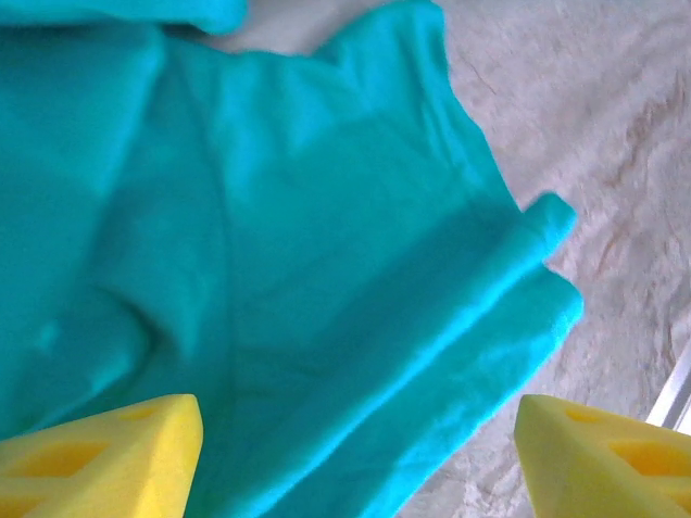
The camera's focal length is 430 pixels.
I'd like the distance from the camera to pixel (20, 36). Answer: 4 inches
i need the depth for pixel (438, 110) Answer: 6 inches
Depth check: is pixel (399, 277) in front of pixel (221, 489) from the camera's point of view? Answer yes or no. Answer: No
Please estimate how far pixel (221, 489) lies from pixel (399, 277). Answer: 3 inches
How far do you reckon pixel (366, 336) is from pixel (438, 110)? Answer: 3 inches
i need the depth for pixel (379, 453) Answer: 5 inches
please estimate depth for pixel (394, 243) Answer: 6 inches
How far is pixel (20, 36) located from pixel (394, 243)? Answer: 5 inches
